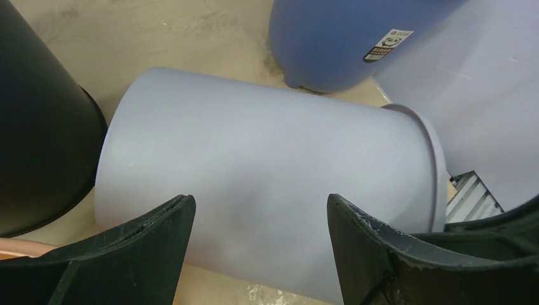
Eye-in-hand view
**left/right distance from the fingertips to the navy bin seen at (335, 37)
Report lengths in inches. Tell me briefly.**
Around 3.4 inches to the right.

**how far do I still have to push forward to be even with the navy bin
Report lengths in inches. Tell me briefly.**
The navy bin: 10.0 inches.

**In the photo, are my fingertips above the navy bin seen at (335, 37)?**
No.

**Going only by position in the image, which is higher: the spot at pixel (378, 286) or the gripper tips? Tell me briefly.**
The gripper tips are higher in the image.

